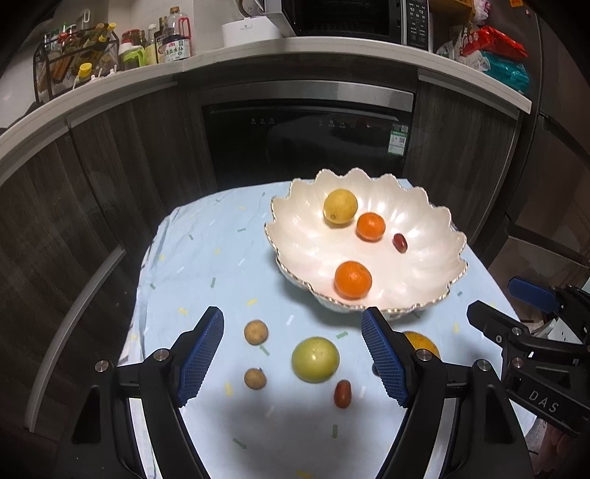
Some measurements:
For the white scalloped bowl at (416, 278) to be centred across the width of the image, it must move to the left.
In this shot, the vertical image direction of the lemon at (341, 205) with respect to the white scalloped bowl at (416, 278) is up.
